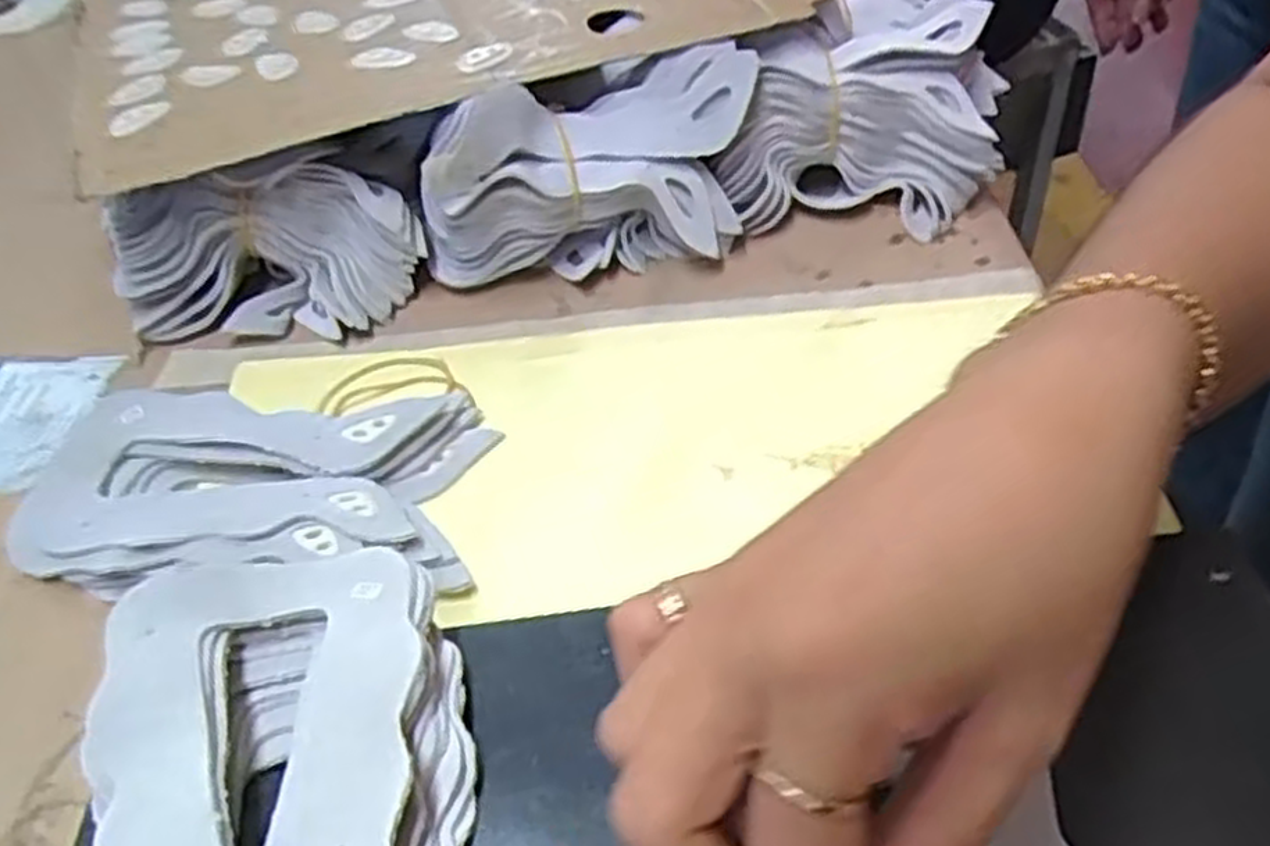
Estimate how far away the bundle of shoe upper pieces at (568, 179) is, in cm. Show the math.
Endpoints: (421, 172), (745, 119)
Physical span: about 13.5 cm
Span in pixels = sqrt((745 - 421)^2 + (172 - 119)^2) = 328 px
Focal length: about 1050 px
Depth = focal length * physical span / span in pixels = 1050 * 13.5 / 328 = 43.2 cm
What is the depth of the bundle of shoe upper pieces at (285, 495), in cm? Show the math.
Endpoints: (6, 554), (458, 554)
Physical span: about 15.0 cm
Span in pixels = 458 - 6 = 452 px
Depth = focal length * physical span / span in pixels = 1050 * 15.0 / 452 = 34.8 cm
